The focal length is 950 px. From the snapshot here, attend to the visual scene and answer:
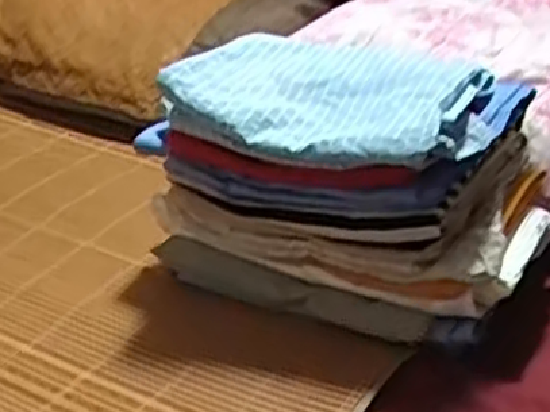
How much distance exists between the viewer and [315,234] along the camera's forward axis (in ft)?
2.431

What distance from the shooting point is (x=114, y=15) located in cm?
119.5

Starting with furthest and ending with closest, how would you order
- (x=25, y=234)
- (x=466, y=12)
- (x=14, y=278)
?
(x=466, y=12), (x=25, y=234), (x=14, y=278)

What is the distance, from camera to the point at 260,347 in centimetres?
72.6

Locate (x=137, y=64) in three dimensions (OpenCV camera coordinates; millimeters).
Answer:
(-161, -165, 1112)

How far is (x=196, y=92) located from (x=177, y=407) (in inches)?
9.53

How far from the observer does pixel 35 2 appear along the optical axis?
121.7 centimetres

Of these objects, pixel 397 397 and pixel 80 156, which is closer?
pixel 397 397

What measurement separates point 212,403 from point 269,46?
0.327m

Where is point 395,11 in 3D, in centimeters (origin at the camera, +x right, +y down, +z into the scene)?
(13.4, -21.6, 105.9)

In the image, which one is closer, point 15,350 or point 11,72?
point 15,350

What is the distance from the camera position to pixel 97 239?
37.12 inches

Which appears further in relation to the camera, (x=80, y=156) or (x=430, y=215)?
(x=80, y=156)

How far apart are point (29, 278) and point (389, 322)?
33.5 cm

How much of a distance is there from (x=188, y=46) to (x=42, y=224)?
0.289m

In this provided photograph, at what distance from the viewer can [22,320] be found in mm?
815

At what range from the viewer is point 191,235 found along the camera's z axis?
819mm

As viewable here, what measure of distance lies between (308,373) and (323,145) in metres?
0.169

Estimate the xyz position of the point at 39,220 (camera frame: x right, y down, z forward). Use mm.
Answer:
(-242, 15, 979)

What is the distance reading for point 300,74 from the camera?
79.5 cm

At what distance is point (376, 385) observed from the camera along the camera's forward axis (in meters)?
0.670

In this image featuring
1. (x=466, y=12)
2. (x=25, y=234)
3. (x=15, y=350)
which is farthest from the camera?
(x=466, y=12)
